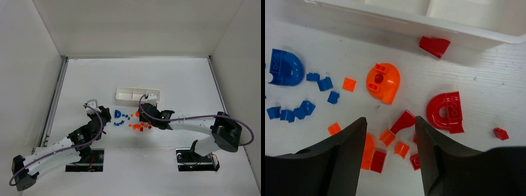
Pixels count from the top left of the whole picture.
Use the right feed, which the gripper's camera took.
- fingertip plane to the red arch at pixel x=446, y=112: 0.028 meters
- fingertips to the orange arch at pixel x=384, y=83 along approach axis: 0.058 meters
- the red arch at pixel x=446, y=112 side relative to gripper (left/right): right
